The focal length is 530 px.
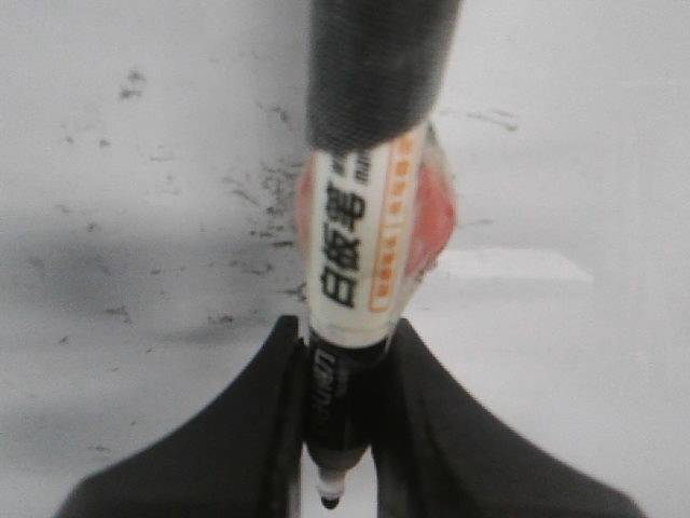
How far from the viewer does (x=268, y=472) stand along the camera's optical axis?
65 mm

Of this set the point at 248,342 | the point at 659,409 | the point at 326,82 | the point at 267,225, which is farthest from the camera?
the point at 659,409

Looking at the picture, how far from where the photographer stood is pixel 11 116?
11.3cm

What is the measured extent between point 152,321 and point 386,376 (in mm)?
78

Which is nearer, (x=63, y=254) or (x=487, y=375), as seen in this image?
(x=63, y=254)

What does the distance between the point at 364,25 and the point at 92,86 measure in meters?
0.07

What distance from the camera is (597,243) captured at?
134 millimetres

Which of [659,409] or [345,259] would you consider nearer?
[345,259]

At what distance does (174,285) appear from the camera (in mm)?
142

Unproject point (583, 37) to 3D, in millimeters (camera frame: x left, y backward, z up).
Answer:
(-46, -103, 38)

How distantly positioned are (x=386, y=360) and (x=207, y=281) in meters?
0.06

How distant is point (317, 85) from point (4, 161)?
0.275 feet

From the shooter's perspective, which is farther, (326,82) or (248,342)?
(248,342)

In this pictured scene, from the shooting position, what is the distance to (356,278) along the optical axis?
0.09m

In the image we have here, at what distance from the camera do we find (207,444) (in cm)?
7.0

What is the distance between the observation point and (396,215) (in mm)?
86

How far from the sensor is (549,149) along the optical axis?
0.389 feet

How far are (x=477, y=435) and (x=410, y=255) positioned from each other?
0.04 meters

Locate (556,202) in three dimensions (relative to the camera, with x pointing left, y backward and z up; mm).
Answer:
(-50, -127, 8)

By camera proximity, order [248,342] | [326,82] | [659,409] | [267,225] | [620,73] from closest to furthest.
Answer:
1. [326,82]
2. [620,73]
3. [267,225]
4. [248,342]
5. [659,409]

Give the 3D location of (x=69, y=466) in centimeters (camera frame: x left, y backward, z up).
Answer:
(10.0, -19.2, -8.4)

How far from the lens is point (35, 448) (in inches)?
7.32

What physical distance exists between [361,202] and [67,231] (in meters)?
0.09
